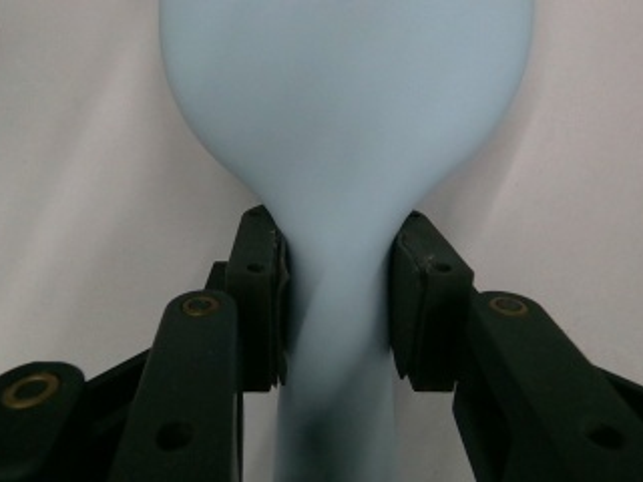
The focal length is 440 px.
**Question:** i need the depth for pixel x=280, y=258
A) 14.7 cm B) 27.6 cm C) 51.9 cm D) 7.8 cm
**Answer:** D)

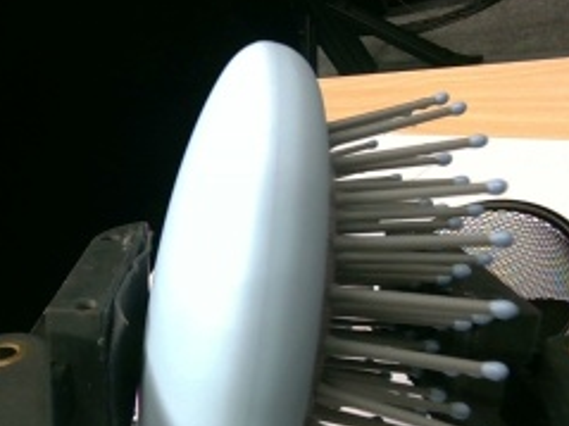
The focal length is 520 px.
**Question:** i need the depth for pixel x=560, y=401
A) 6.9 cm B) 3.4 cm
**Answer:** A)

